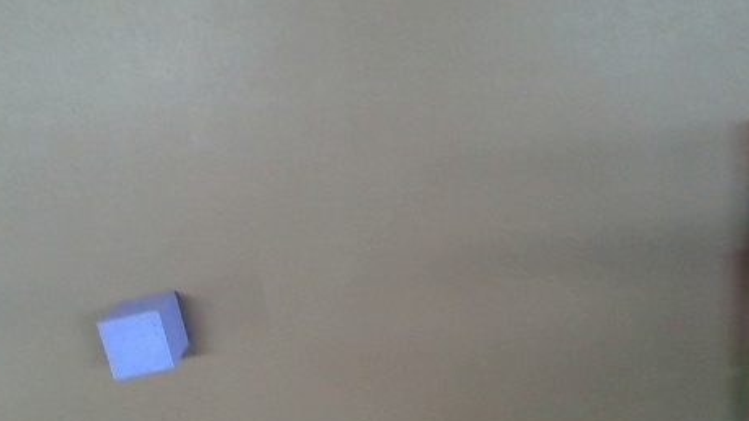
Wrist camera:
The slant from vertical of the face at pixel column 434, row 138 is 90°.
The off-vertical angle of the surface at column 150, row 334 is 89°.
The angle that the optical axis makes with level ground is 79°.
